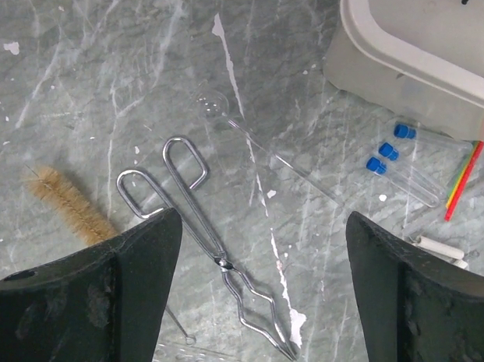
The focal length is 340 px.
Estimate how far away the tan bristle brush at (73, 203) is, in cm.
26.3
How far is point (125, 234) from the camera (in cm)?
11.0
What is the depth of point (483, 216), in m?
0.35
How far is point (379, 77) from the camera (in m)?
0.24
